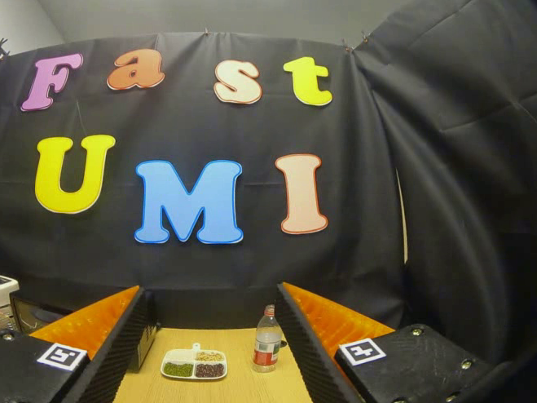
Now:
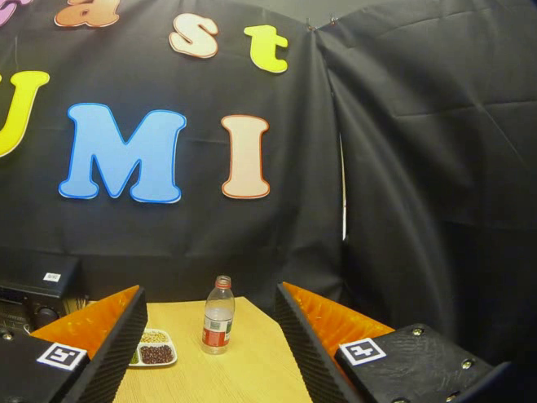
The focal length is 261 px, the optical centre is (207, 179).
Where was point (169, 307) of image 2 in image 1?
[232, 333]
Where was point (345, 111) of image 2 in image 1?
[395, 132]
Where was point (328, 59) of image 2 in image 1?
[370, 80]
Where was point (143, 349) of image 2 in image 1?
[199, 366]
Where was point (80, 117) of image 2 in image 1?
[147, 173]
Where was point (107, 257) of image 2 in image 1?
[179, 290]
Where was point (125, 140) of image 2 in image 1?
[188, 191]
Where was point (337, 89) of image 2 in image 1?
[384, 110]
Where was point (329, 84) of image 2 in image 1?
[376, 106]
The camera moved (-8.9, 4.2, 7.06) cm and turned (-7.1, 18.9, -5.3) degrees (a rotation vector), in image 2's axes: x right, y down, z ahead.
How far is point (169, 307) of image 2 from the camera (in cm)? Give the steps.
In image 1: (232, 333)
Lens distortion: too large to triangulate
Depth ~ 65.1 cm
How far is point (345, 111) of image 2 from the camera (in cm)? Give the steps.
In image 1: (395, 132)
Lens distortion: too large to triangulate
Depth ~ 84.8 cm
